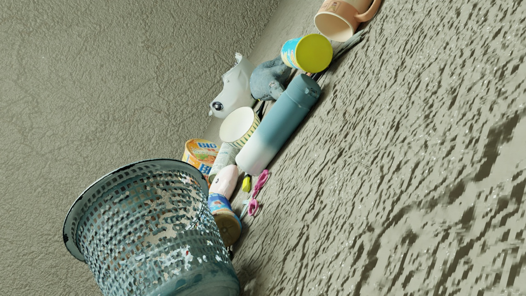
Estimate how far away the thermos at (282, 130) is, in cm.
73.5
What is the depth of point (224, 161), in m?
1.04
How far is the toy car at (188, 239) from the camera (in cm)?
100.1
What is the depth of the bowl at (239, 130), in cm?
100.4
